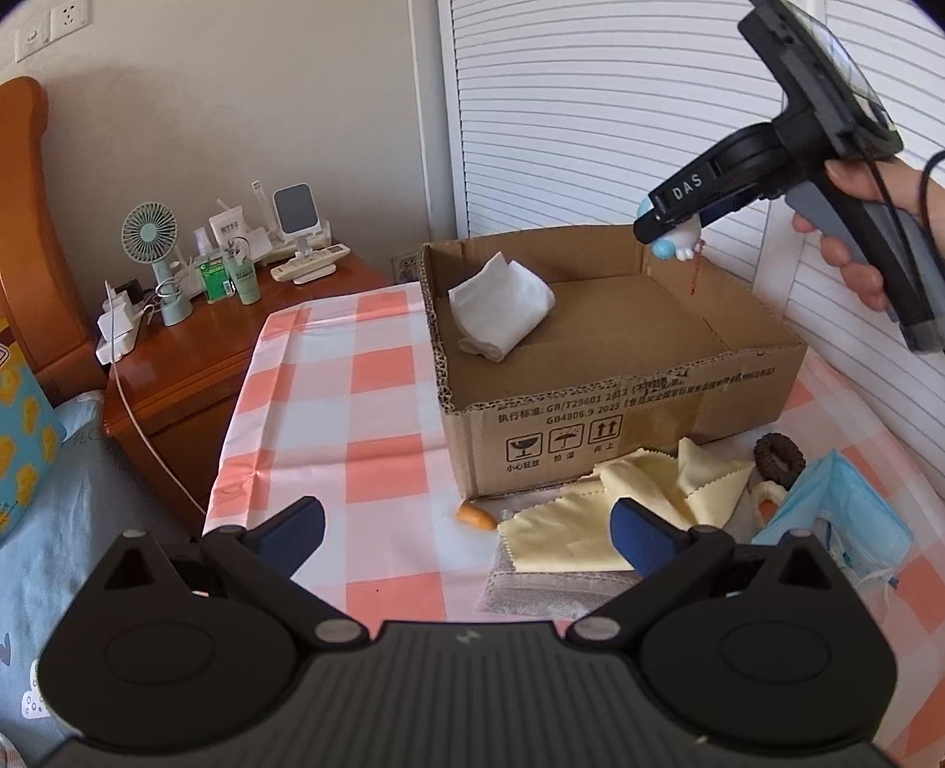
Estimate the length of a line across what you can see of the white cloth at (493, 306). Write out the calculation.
Actual size ≈ 6.5 cm
Opposite edges: (467, 280), (524, 337)
Apparent size = √((524 − 467)² + (337 − 280)²) = 81 px
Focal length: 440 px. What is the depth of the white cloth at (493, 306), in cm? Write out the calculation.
Depth = focal length × actual size ÷ apparent size = 440 × 6.5 ÷ 81 = 35.3 cm
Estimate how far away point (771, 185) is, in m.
0.17
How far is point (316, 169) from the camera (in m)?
0.82
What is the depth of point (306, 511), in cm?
12.3
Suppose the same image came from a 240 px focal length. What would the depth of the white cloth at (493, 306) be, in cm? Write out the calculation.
Depth = focal length × actual size ÷ apparent size = 240 × 6.5 ÷ 81 = 19.3 cm
